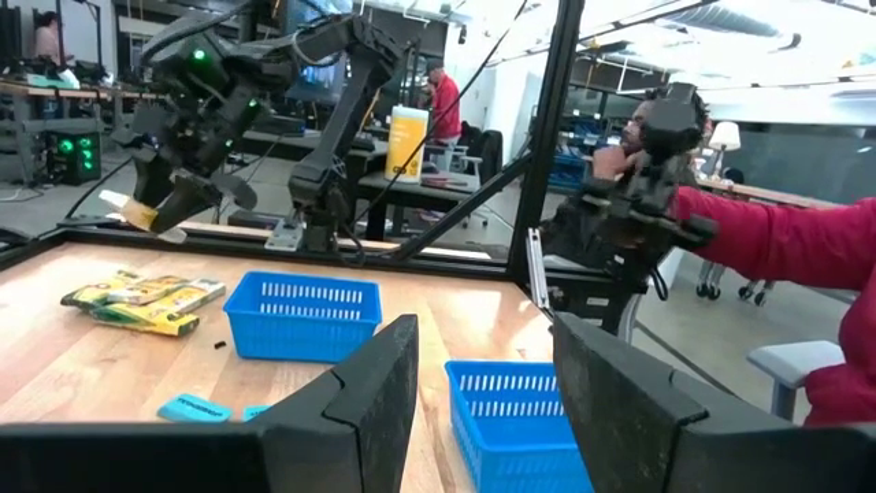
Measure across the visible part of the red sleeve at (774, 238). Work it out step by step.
Actual span ≈ 9.4 cm
Edge pixels: (772, 280), (777, 205)
Span in the image = √((777 − 772)² + (280 − 205)²) = 75 px
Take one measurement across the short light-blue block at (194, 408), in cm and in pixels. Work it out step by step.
Actual span ≈ 5.2 cm
Edge pixels: (162, 407), (230, 410)
Span in the image = √((230 − 162)² + (410 − 407)²) = 68 px
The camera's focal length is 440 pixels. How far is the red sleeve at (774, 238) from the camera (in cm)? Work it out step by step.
Distance from the camera = focal length × actual span / span in the image = 440 × 9.4 / 75 = 55.1 cm
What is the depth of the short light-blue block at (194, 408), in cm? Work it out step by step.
Distance from the camera = focal length × actual span / span in the image = 440 × 5.2 / 68 = 33.6 cm
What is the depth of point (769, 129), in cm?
359.9
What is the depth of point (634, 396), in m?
0.068
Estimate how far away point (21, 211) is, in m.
2.882
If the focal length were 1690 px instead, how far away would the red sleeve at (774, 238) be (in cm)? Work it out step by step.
Distance from the camera = focal length × actual span / span in the image = 1690 × 9.4 / 75 = 211.8 cm
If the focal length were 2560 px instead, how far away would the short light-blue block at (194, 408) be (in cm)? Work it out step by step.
Distance from the camera = focal length × actual span / span in the image = 2560 × 5.2 / 68 = 195.8 cm
